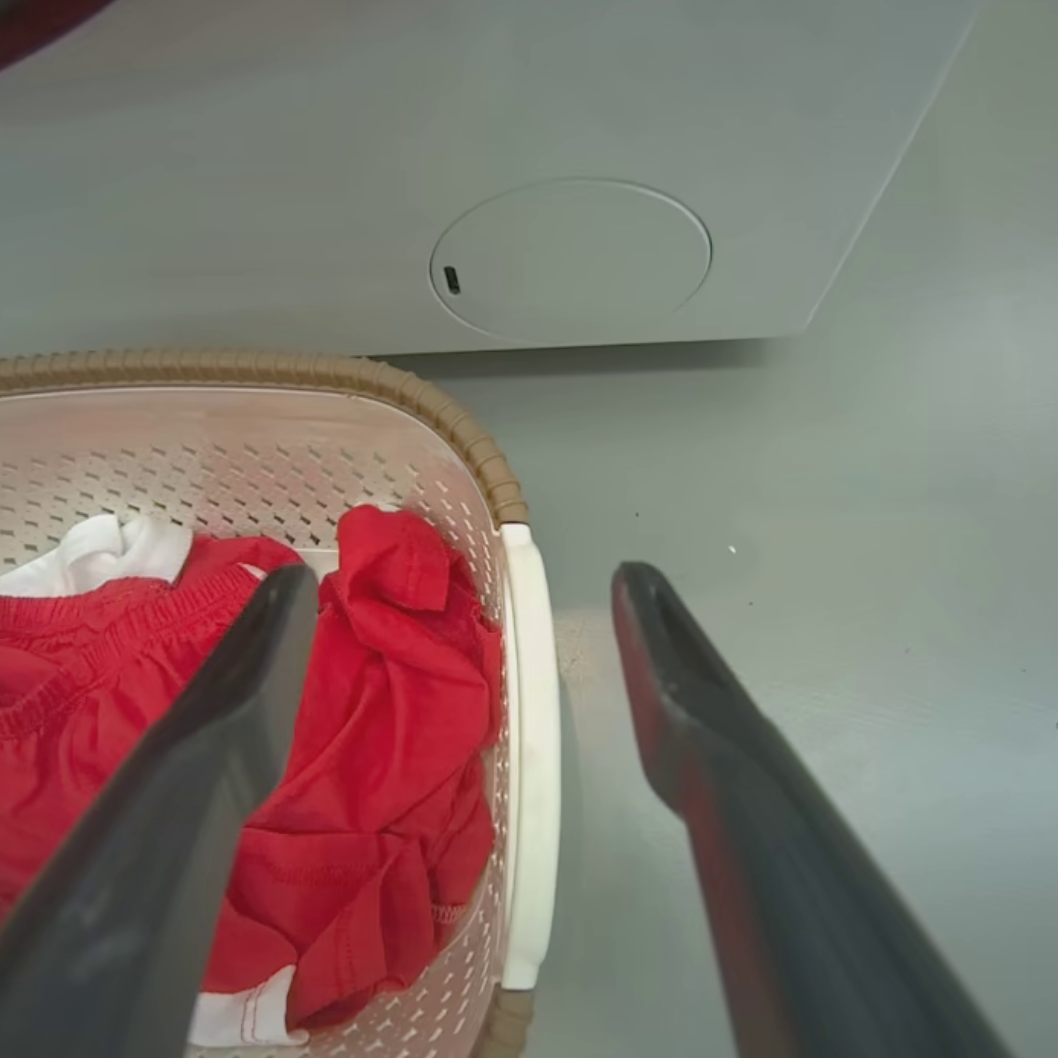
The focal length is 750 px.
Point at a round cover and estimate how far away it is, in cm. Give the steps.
Pixel: (570, 259)
Edge pixels: (429, 262), (712, 262)
Apparent span = 712 - 429 = 283 px
Real span ~ 11.0 cm
Depth = focal length * real span / apparent span = 750 * 11.0 / 283 = 29.2 cm
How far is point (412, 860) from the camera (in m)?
0.25
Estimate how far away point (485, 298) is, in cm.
31.2
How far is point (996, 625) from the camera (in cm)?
29.3
